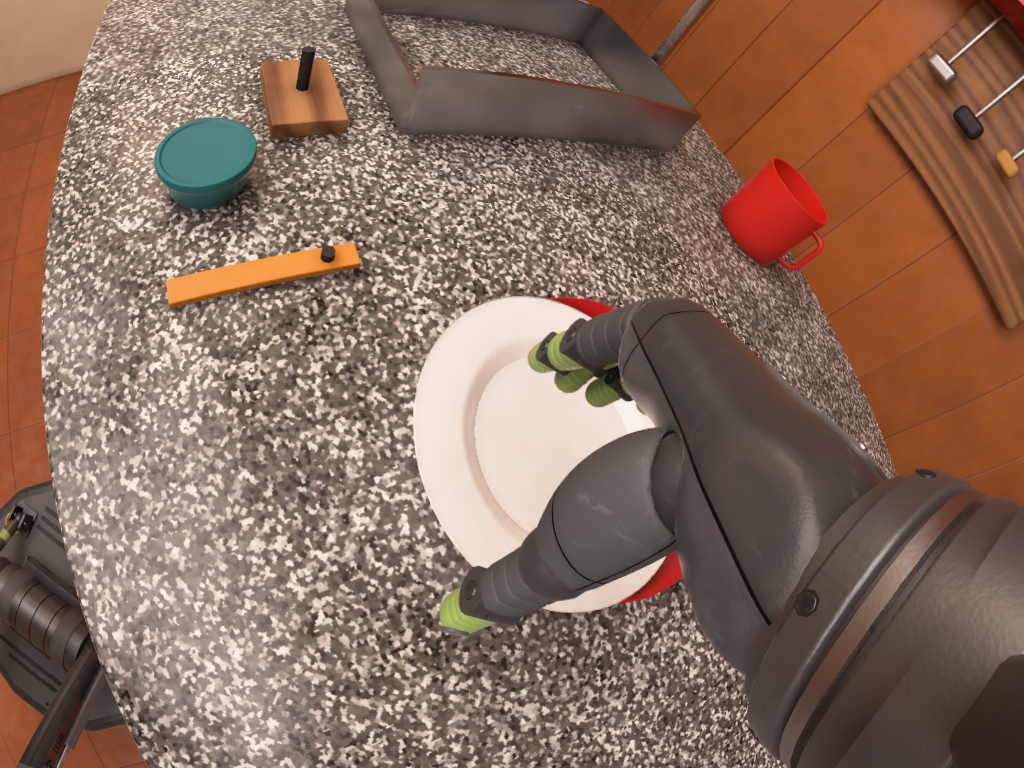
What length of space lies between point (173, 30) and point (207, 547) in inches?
27.62

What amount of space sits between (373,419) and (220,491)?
0.14 metres

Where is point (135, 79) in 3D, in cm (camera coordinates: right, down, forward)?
(-47.4, -38.4, 39.4)

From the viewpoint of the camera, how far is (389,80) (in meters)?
0.52

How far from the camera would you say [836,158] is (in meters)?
1.13

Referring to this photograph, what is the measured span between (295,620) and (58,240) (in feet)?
1.34

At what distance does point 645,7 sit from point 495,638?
6.910 ft

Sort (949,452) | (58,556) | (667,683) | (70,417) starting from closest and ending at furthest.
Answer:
(70,417)
(667,683)
(58,556)
(949,452)

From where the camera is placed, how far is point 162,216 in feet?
1.18

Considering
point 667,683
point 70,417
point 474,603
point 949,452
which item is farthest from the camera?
point 949,452

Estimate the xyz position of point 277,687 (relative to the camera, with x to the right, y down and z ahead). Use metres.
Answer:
(-0.166, 0.214, 0.268)

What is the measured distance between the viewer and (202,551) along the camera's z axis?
0.934 ft

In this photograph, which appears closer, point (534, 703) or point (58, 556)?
point (534, 703)

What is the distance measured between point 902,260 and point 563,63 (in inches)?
43.24

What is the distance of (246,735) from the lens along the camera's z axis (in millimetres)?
242

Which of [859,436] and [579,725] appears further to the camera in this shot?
[859,436]

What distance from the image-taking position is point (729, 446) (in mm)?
80

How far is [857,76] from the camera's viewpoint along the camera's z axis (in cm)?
97.2

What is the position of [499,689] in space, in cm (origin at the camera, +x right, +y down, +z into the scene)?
(-1.0, 24.2, 33.3)

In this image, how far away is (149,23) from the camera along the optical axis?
433 mm

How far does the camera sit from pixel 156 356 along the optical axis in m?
0.32

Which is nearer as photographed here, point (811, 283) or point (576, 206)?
point (576, 206)

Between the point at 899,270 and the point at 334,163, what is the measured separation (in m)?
1.46
